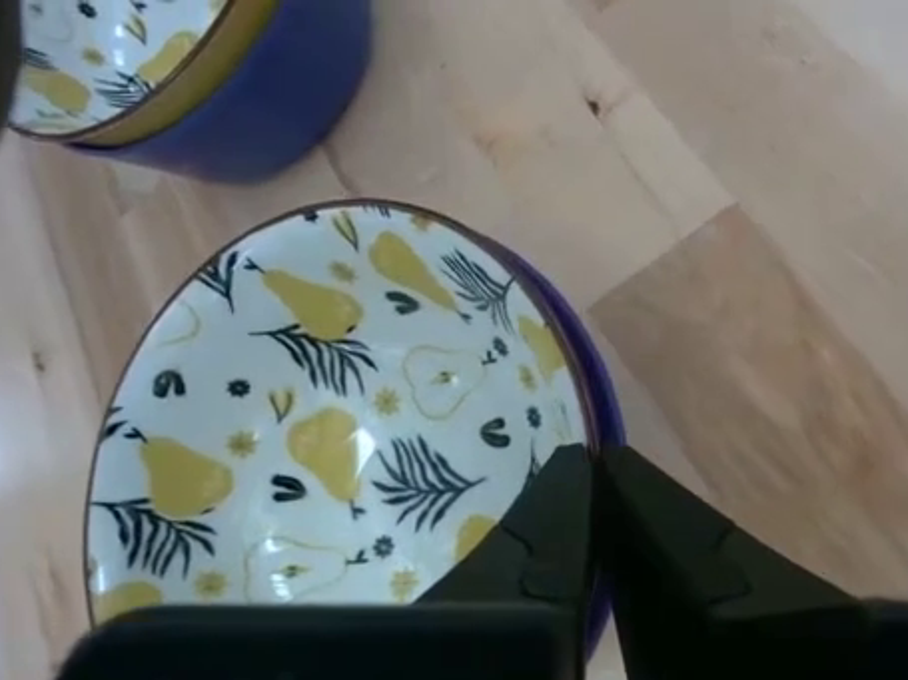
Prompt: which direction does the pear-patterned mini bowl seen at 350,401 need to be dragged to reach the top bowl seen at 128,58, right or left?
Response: left

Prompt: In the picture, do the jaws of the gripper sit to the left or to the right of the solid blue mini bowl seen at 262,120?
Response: right

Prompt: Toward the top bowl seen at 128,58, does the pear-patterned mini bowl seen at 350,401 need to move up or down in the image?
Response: up

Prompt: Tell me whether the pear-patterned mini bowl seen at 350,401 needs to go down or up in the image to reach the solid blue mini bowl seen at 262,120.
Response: up

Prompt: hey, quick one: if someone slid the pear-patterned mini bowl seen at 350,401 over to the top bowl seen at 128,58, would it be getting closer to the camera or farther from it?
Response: farther

